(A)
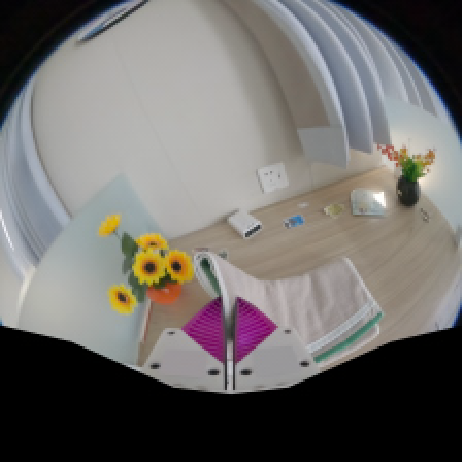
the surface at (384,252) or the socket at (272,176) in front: The surface at (384,252).
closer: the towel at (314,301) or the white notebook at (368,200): The towel.
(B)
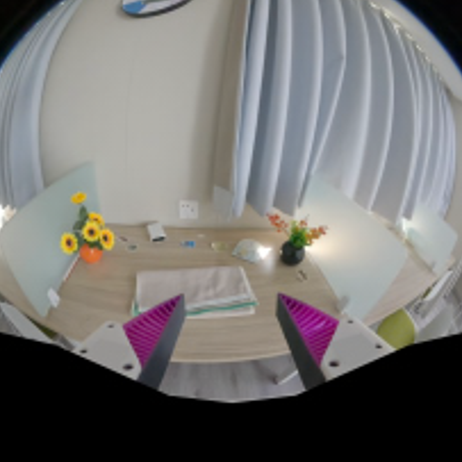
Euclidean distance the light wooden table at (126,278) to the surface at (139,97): 0.684 m.
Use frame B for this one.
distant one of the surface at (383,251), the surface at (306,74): The surface at (306,74).
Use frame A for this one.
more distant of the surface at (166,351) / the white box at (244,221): The white box at (244,221).
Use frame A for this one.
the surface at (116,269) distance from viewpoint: 0.379 m.
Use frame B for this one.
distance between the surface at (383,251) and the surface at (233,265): 0.527 m.
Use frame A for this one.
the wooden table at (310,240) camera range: 0.435 m.
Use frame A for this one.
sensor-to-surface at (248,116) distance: 0.439 m.
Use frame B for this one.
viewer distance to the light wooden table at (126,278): 0.602 m.
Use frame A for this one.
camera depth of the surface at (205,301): 0.411 m.
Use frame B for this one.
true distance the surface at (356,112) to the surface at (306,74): 0.329 m.
